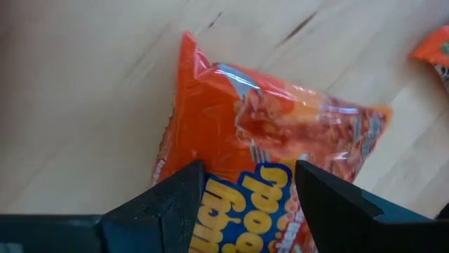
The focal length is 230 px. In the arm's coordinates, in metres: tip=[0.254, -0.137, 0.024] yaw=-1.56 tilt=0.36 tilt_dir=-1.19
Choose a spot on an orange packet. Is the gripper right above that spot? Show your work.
Orange packet: at (281, 140)
Where the gripper would land: (247, 168)
Error right in the picture ≈ 0.014 m
Error up in the picture ≈ 0.014 m
Picture right, in the arm's axes = (cos(yaw), sin(yaw)) = (cos(-1.56), sin(-1.56)) = (0.011, -1.000)
Picture up, in the arm's axes = (-sin(yaw), cos(yaw)) = (1.000, 0.011)
Move = error right × picture right + error up × picture up = 0.014 × (0.011, -1.000) + 0.014 × (1.000, 0.011) = (0.014, -0.014) m
Target = tip + move = (0.254, -0.137) + (0.014, -0.014) = (0.268, -0.151) m
Distance to move = √(0.014² + (-0.014)²) = 0.01980 m
Lined up (within 0.02 m)? 0.01980 < 0.02, so yes
